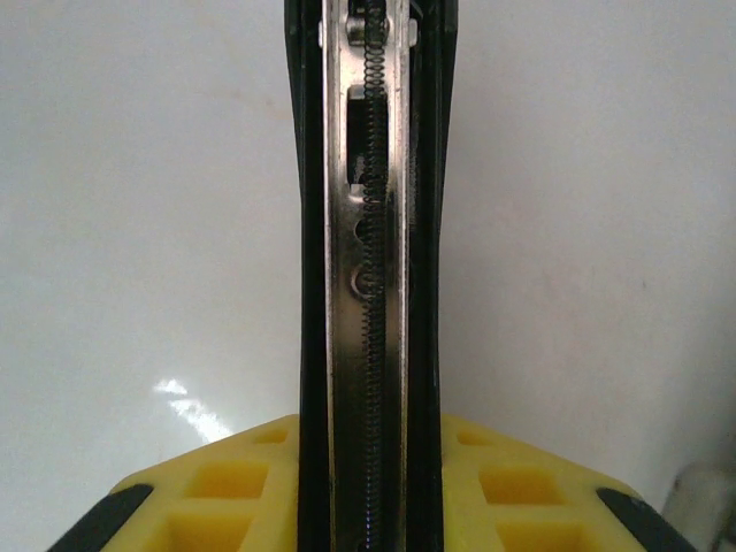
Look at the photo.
Q1. Find the distance between point [308, 38] and the camera. Use centimeters.
A1. 6.7 centimetres

Q2. Find the distance between the stapler at [368, 230] and the camera. Use centimeters.
A2. 6.5 centimetres

Q3. Find the distance between point [127, 39] and the camera. Use centimeters.
A3. 13.0 centimetres

Q4. Find the distance between point [584, 472] and the camera. Use centimeters.
A4. 6.8 centimetres

Q5. Find the distance between point [418, 184] and the camera. Use centimeters.
A5. 6.7 centimetres

